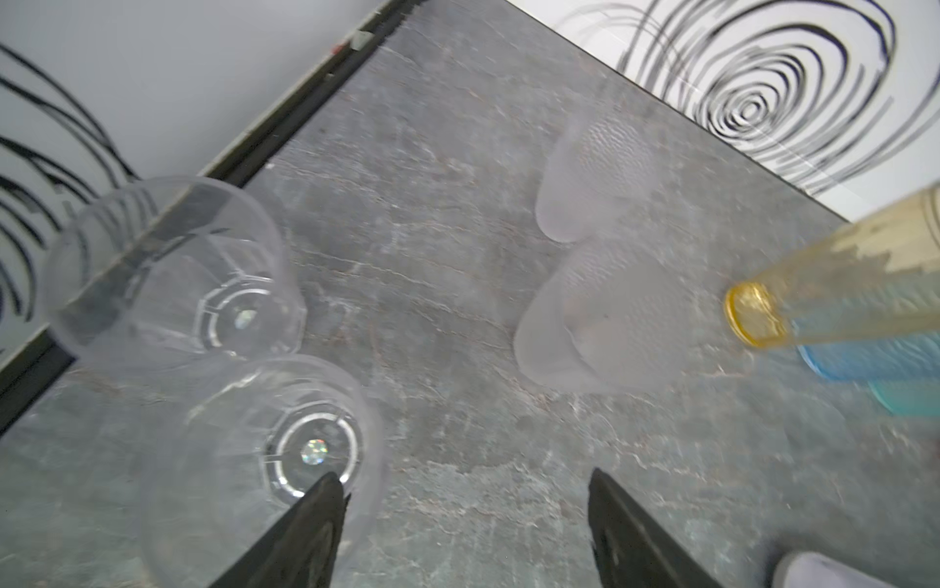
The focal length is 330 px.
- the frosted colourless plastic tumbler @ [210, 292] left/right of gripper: Left.
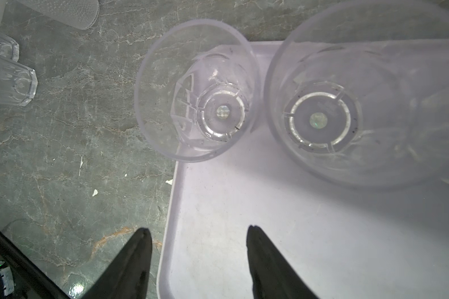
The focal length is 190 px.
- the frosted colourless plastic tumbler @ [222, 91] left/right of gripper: Right.
